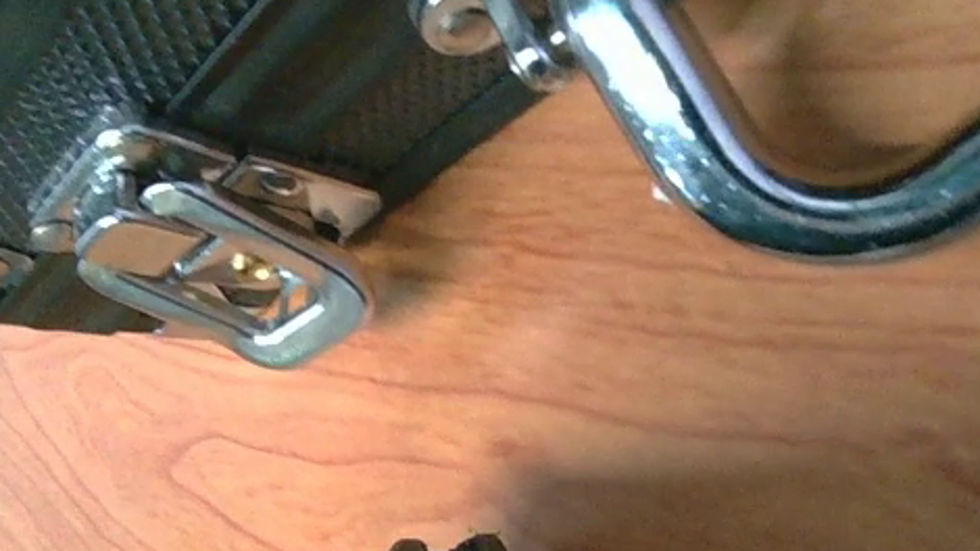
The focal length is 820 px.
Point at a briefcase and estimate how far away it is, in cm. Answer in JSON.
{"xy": [172, 34], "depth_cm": 8.2}
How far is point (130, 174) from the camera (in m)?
0.093
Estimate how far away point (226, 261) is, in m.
0.104
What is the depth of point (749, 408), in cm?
8.2
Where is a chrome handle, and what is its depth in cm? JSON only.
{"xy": [630, 34], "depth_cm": 7.0}
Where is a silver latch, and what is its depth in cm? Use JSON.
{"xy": [209, 241], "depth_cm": 10.0}
